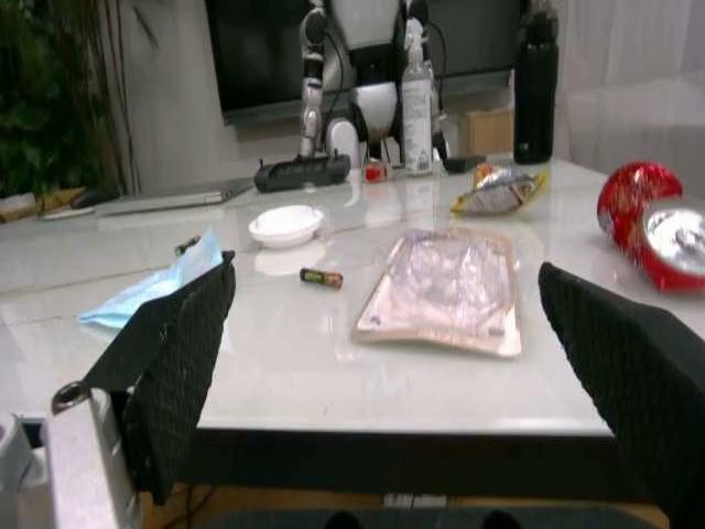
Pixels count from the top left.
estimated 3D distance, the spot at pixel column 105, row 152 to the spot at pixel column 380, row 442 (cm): 290.7
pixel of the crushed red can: column 655, row 226
